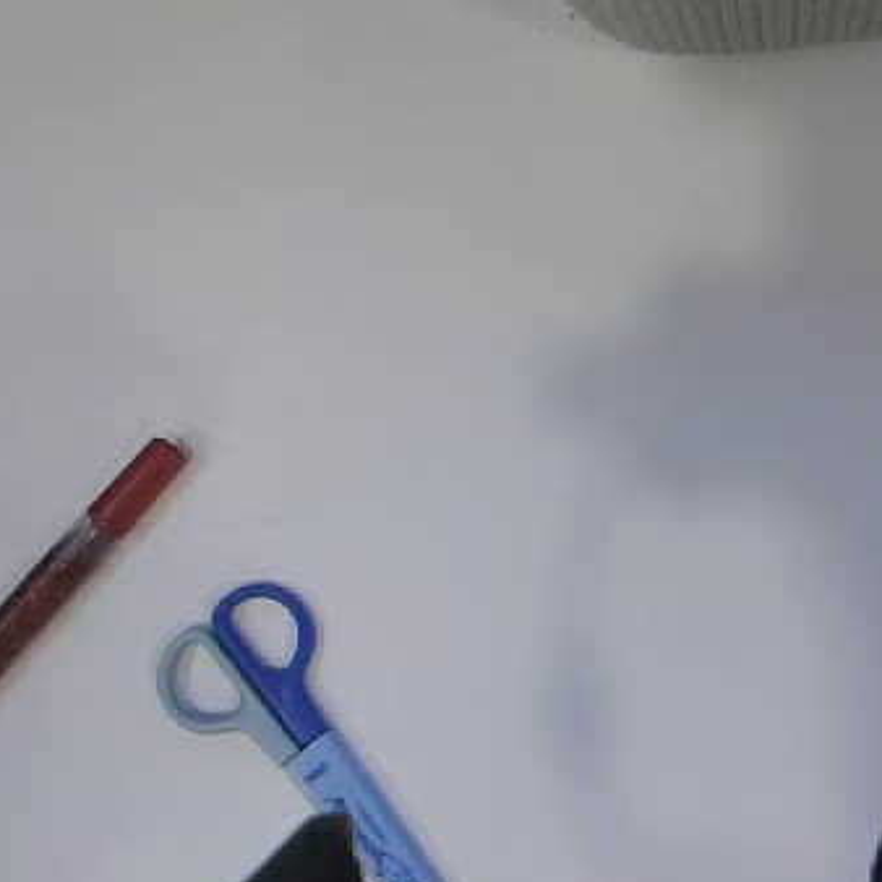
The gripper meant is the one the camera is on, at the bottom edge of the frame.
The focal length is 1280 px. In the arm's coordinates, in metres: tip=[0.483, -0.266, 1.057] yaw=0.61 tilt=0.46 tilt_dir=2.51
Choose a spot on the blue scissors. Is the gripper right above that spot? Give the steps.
Blue scissors: pixel (290, 745)
Where the gripper would land: (734, 670)
Error right in the image ≈ -0.137 m
Error up in the image ≈ -0.023 m
Image right, in the arm's axes = (cos(yaw), sin(yaw)) = (cos(0.61), sin(0.61)) = (0.820, 0.573)
Image up, in the arm's axes = (-sin(yaw), cos(yaw)) = (-0.573, 0.820)
Move = error right × image right + error up × image up = -0.137 × (0.820, 0.573) + (-0.023) × (-0.573, 0.820) = (-0.099, -0.097) m
Target = tip + move = (0.483, -0.266) + (-0.099, -0.097) = (0.384, -0.363) m
Distance to move = √((-0.099)² + (-0.097)²) = 0.139 m
Lined up (within 0.02 m)? 0.139 ≥ 0.02, so no
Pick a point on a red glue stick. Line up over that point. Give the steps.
Red glue stick: pixel (37, 596)
Where the gripper would land: (734, 670)
Error right in the image ≈ -0.220 m
Error up in the image ≈ 0.023 m
Image right, in the arm's axes = (cos(yaw), sin(yaw)) = (cos(0.61), sin(0.61)) = (0.820, 0.573)
Image up, in the arm's axes = (-sin(yaw), cos(yaw)) = (-0.573, 0.820)
Move = error right × image right + error up × image up = -0.220 × (0.820, 0.573) + 0.023 × (-0.573, 0.820) = (-0.194, -0.107) m
Target = tip + move = (0.483, -0.266) + (-0.194, -0.107) = (0.289, -0.373) m
Distance to move = √((-0.194)² + (-0.107)²) = 0.222 m
Already lined up (within 0.02 m)? 0.222 ≥ 0.02, so no
